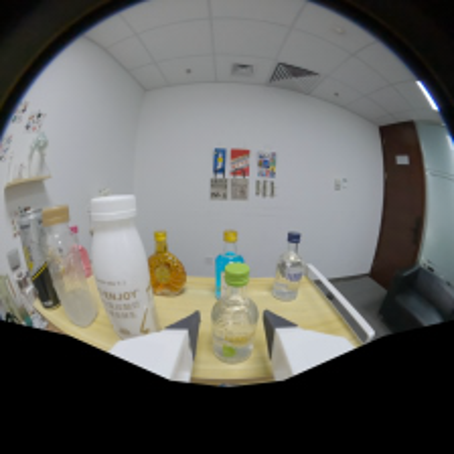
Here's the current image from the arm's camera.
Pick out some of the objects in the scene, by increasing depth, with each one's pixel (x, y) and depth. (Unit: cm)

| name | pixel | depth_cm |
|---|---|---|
| clear bottle tan cap | [116, 207] | 10.6 |
| white plastic bottle | [118, 256] | 10.9 |
| clear bottle blue cap | [292, 236] | 22.4 |
| blue liquid bottle | [230, 254] | 22.8 |
| colorful wall poster | [219, 157] | 178.8 |
| colorful wall poster | [240, 159] | 179.8 |
| colorful wall poster | [266, 161] | 180.4 |

